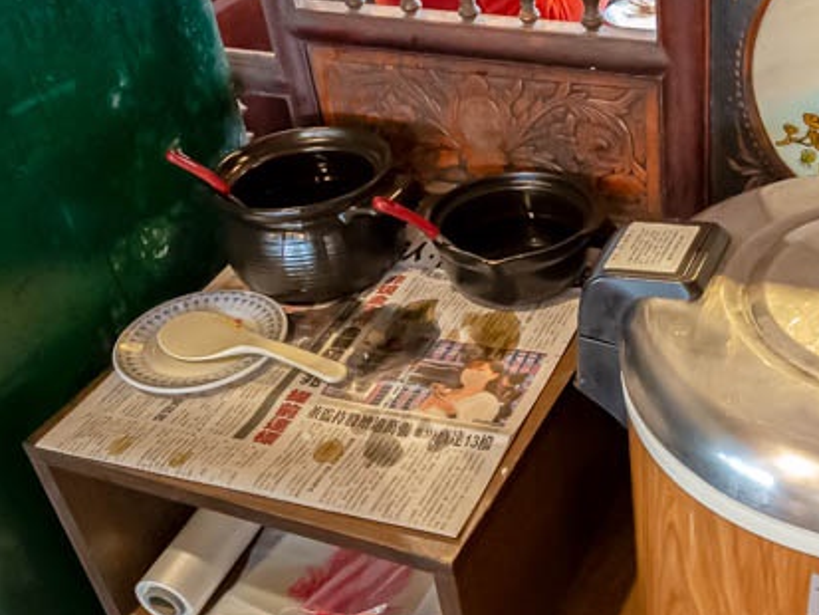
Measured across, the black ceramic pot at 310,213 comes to 0.19 m.
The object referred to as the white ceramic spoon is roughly 0.18 m long.
